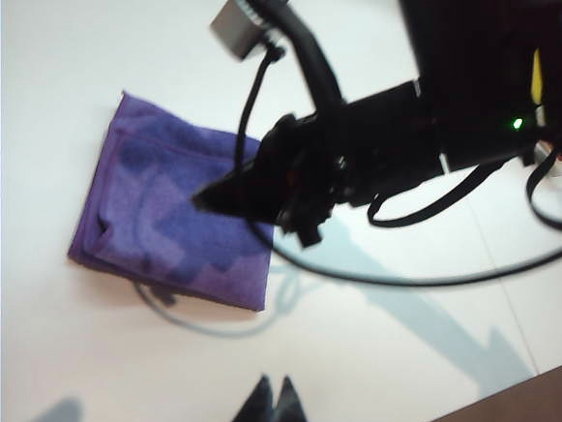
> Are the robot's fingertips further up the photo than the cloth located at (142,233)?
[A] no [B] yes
[A] no
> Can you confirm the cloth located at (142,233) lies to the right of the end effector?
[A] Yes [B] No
[B] No
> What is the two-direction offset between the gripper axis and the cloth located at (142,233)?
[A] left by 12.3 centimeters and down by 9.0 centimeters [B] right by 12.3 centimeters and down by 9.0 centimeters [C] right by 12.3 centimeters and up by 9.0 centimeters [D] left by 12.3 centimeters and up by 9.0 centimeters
[A] left by 12.3 centimeters and down by 9.0 centimeters
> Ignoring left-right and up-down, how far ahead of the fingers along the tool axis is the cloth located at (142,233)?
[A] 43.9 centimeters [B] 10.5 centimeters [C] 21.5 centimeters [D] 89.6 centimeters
[C] 21.5 centimeters
